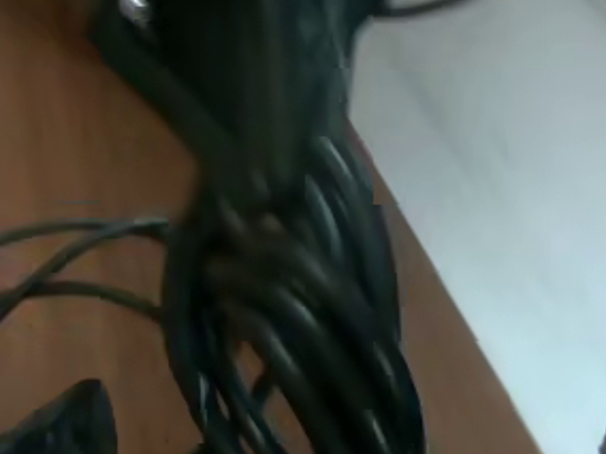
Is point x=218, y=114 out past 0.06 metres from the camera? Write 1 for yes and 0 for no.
1
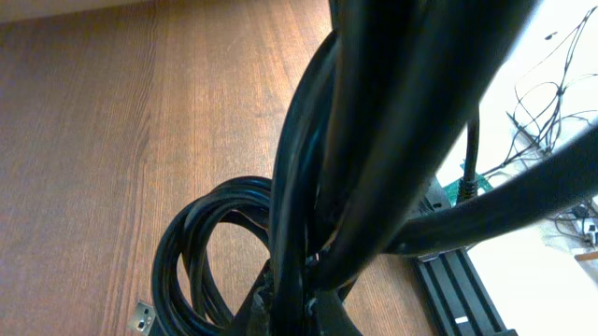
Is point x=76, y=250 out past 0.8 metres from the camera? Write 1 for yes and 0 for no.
0
